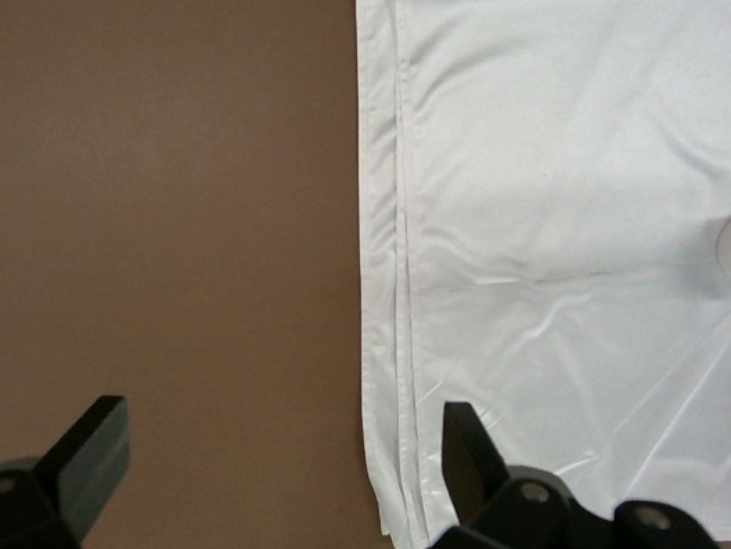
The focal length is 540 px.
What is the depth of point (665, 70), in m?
0.597
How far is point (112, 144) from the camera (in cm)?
60.0
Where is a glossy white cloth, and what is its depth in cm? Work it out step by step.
Pixel: (560, 110)
Edges: (362, 251), (713, 245)
Span in the image = sqrt((713 - 362)**2 + (251 - 245)**2) = 351 px
Physical span ~ 41.1 cm
Distance from the camera = focal length * physical span / span in the image = 540 * 41.1 / 351 = 63.2 cm
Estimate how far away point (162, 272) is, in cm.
61.7
